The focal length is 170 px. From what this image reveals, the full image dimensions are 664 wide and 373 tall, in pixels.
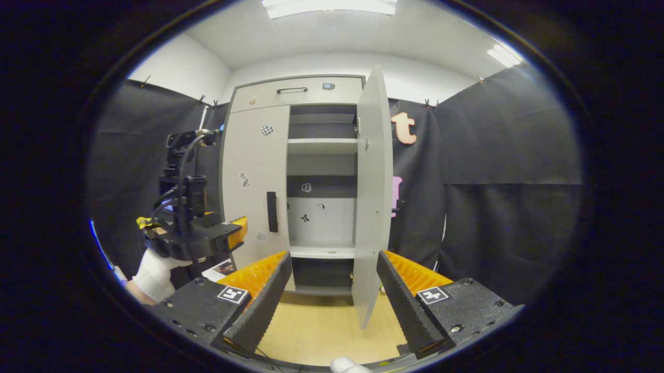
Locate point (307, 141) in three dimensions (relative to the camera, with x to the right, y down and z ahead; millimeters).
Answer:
(-80, -175, 503)

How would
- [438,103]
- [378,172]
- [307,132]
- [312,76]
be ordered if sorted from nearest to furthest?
[378,172], [312,76], [307,132], [438,103]

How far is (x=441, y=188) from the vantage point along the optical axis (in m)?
1.043

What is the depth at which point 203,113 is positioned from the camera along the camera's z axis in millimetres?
839

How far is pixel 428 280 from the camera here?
0.276 ft

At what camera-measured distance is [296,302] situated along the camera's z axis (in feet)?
2.123

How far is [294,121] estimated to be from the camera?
707mm

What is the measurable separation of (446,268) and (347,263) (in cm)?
83.1

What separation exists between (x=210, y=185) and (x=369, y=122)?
1.104 meters

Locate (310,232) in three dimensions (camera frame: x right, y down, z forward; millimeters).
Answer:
(-123, 259, 871)

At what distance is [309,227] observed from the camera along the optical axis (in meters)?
0.870

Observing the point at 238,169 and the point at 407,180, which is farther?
the point at 407,180

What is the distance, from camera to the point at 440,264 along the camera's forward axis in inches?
39.48

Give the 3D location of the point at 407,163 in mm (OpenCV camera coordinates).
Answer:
(515, -210, 1047)

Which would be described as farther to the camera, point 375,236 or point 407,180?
point 407,180

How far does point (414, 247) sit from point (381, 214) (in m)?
1.033

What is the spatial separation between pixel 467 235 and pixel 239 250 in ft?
4.198

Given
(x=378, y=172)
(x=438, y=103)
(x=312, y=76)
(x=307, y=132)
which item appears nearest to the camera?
(x=378, y=172)

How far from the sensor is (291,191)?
86.1cm

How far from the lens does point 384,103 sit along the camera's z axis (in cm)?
25.8

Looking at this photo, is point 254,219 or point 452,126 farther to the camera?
point 452,126

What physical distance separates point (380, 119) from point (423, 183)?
38.10 inches

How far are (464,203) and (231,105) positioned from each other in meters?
1.407
